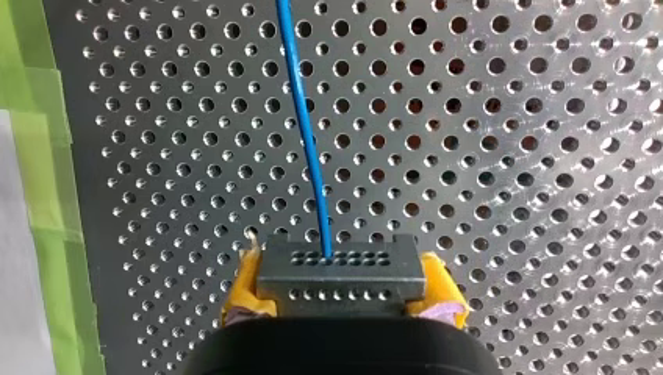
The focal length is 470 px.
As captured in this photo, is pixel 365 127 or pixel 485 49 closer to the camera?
pixel 485 49

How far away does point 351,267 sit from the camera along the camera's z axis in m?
0.115

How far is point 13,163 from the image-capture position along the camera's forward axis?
1.030ft

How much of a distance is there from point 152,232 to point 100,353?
0.120 m

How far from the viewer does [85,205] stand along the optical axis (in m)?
0.314

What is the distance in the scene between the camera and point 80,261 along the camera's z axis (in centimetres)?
33.1

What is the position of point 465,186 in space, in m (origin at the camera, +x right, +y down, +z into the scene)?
(0.074, -0.008, 0.266)

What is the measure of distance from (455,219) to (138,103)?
0.201m

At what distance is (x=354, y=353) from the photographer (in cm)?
7.5

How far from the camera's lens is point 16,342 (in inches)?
14.74

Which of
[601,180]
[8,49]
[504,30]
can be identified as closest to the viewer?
[504,30]

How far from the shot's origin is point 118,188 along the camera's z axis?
0.305 m

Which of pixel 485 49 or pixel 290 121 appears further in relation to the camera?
pixel 290 121

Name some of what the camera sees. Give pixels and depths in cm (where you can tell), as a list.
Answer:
- blue cable [307,141]
- grey connector [340,274]: 11.3 cm

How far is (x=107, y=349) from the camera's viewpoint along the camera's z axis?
0.354m

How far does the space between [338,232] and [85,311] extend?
0.203 meters

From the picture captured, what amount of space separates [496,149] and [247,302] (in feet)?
0.615

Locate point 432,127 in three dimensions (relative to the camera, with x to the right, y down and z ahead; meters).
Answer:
(0.055, -0.041, 0.262)
